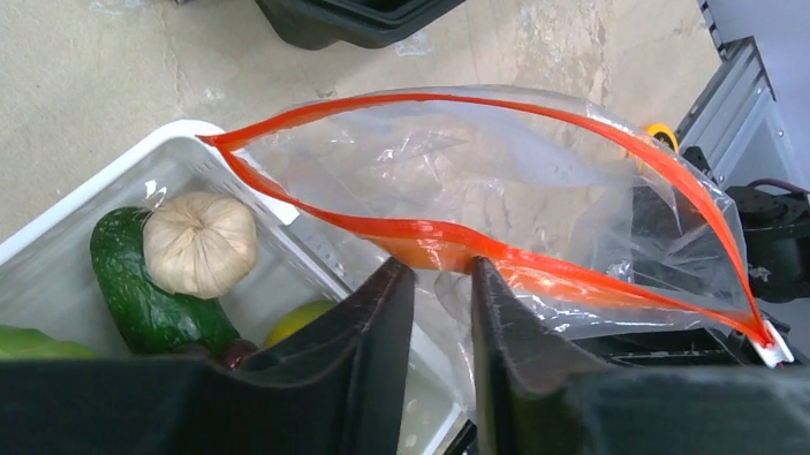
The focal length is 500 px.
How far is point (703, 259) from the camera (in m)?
0.177
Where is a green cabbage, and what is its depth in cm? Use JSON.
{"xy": [1, 342], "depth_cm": 17.3}
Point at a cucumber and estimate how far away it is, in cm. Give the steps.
Location: (164, 321)
Endpoints: (97, 224), (187, 343)
Size in pixels = √((187 - 97)² + (343 - 224)²) = 149 px
Actual size ≈ 7.0 cm
Depth = focal length × actual size / size in pixels = 500 × 7.0 / 149 = 23.5 cm
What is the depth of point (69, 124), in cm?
24.5
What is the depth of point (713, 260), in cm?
17.6
